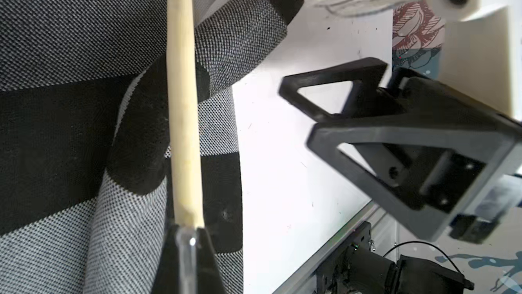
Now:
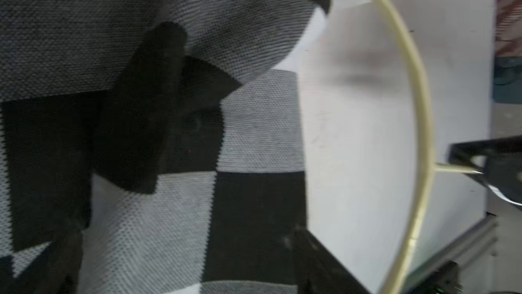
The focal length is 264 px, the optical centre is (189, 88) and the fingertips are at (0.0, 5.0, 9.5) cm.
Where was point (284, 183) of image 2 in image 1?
[220, 163]
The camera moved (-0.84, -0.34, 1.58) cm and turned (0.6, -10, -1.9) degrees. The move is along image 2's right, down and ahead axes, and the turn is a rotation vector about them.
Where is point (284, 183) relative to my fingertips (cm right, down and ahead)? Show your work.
Match in image 1: (220, 163)
Lens distortion: small
Without the rotation = (220, 163) rotated by (-0.6, 10, 1.9) degrees = (266, 171)
Shift in x = 266 − 284 = -18 px
Pixels from centre = 266 − 189 = 77 px
Depth = (focal length × move right − pixels from centre × move ahead) / shift = (264 × (-0.84) − 77 × 1.58) / (-18) = (-221.76 − 121.66) / (-18) = -343.42 / (-18) = 19.1 cm
Right of the camera ≈ 6.9 cm
Down from the camera ≈ 6.4 cm
From the fingertips = (right, down, depth) − fingertips = (6.9, 6.4, 19.1) − (0.0, 5.0, 9.5) = (6.9, 1.4, 9.6) cm
Between the fingers? no
